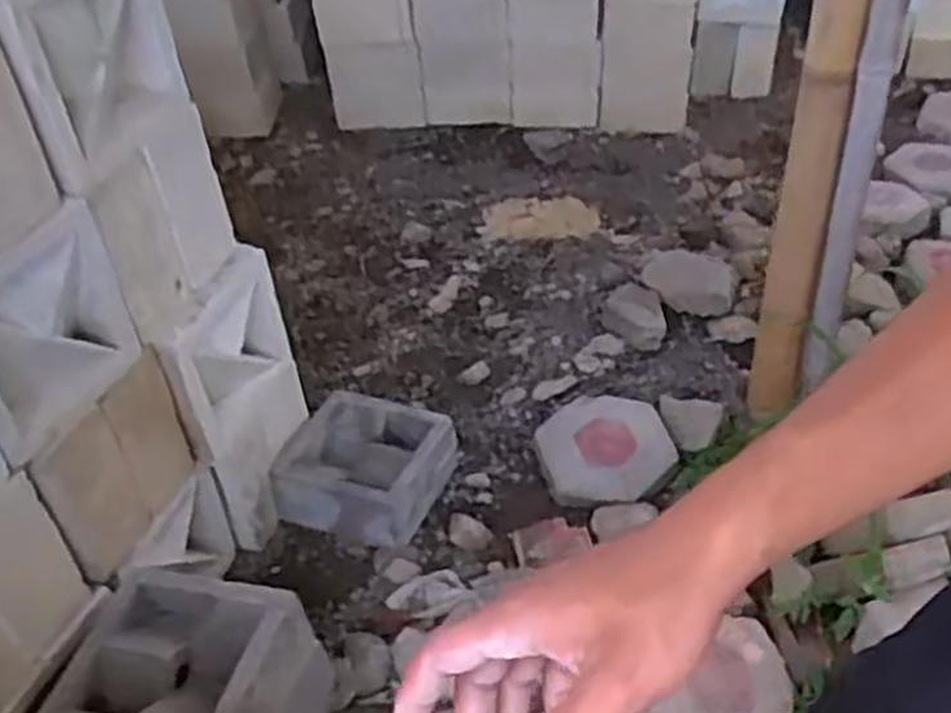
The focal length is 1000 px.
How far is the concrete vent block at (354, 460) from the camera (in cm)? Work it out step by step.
Opposite edges: (284, 447), (442, 492)
Physical size ~ 24.6 cm
Apparent size = sqrt((442 - 284)**2 + (492 - 447)**2) = 164 px
Distance from the camera = focal length * physical size / apparent size = 1000 * 24.6 / 164 = 150.0 cm
